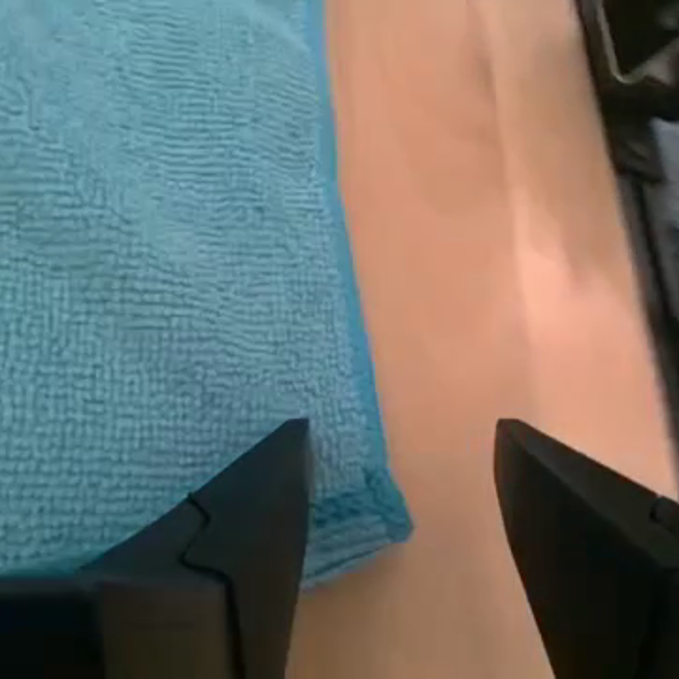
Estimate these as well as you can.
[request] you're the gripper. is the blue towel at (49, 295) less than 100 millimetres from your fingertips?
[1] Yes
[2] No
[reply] 1
